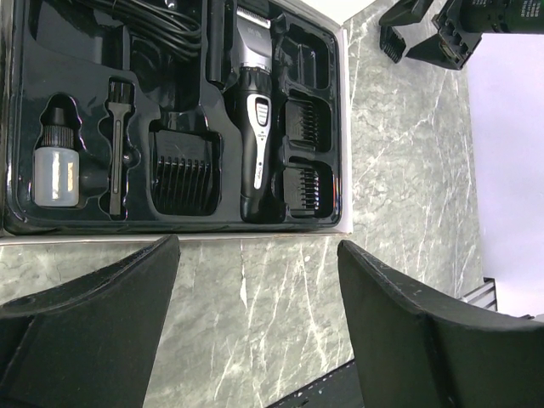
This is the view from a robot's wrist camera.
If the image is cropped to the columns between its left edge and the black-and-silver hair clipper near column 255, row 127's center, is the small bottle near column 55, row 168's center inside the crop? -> Yes.
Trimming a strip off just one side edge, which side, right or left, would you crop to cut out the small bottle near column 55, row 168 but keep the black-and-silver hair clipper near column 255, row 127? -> Left.
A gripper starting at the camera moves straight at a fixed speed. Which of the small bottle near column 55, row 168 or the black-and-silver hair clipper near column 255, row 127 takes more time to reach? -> The black-and-silver hair clipper.
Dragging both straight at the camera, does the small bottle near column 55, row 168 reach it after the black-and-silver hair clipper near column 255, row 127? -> No.
